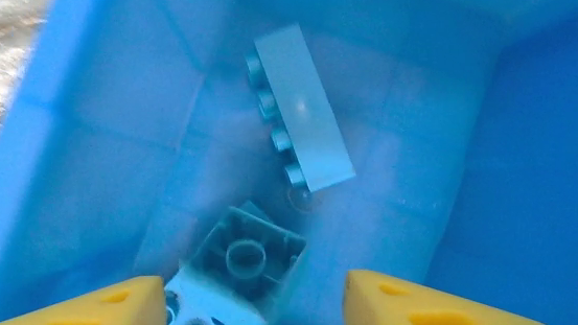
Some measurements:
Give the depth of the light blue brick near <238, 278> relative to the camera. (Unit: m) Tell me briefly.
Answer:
0.153 m, roughly.
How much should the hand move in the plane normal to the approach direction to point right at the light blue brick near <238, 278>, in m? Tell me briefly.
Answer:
Shift 0.005 m left and 0.041 m down.
